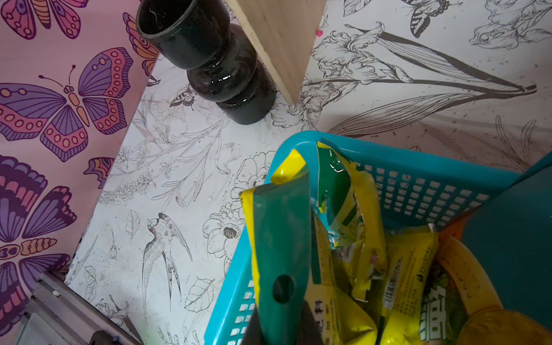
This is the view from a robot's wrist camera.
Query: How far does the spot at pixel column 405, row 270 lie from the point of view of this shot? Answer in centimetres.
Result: 16cm
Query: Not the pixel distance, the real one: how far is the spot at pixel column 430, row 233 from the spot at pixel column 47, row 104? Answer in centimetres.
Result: 64cm
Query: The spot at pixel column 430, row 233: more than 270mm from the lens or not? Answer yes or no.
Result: No
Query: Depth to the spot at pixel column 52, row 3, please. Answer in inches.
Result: 18in
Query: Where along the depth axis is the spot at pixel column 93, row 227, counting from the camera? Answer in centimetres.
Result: 48cm
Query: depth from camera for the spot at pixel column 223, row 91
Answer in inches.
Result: 13in
